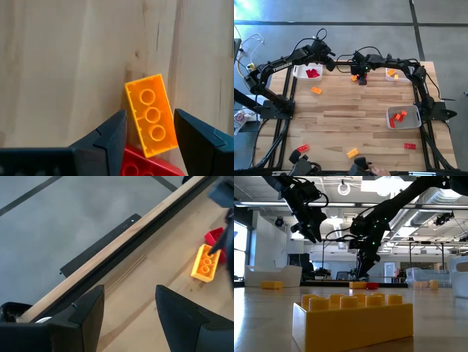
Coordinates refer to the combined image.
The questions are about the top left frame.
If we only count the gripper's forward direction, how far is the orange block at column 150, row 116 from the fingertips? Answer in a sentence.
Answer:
For the fingertips to be even with the orange block at column 150, row 116, the arm must advance 0.7 in.
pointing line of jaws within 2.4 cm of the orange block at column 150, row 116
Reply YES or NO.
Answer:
YES
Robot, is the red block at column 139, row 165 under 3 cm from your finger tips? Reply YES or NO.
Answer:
NO
